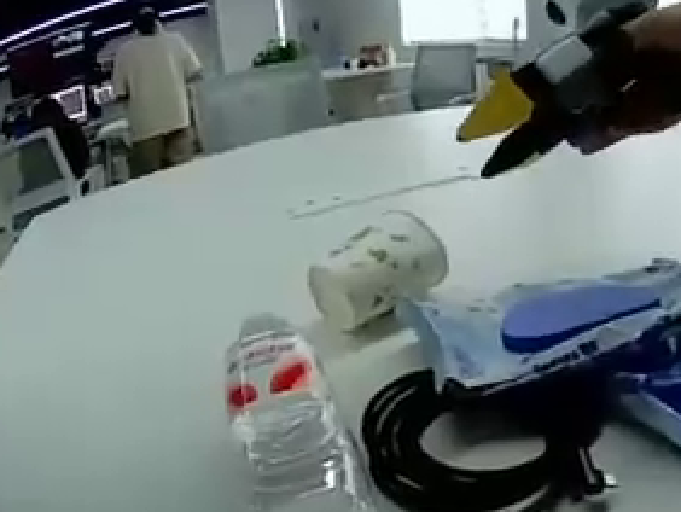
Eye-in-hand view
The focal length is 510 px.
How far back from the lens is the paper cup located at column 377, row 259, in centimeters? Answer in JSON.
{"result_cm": 34.2}
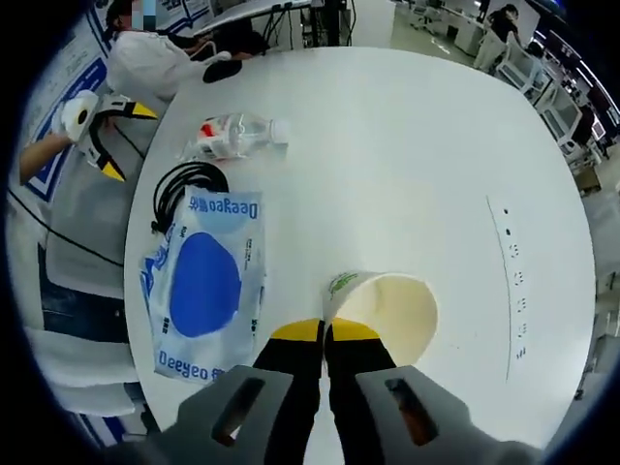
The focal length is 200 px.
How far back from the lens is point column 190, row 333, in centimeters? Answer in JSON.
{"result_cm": 15.2}
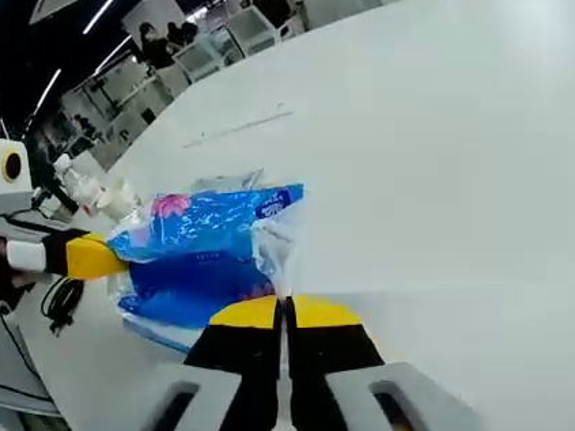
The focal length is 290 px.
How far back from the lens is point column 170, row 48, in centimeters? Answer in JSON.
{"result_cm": 290.3}
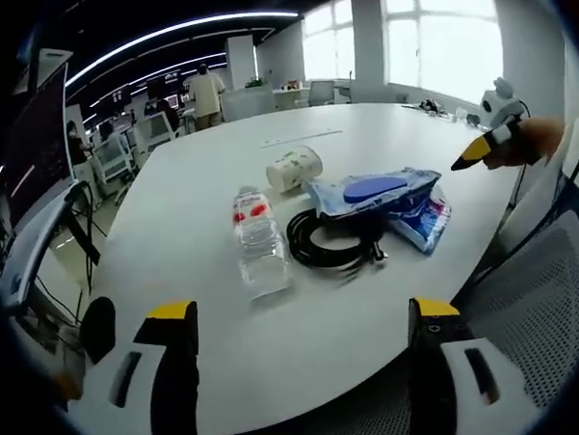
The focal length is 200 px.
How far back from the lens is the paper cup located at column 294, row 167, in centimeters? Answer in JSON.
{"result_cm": 33.0}
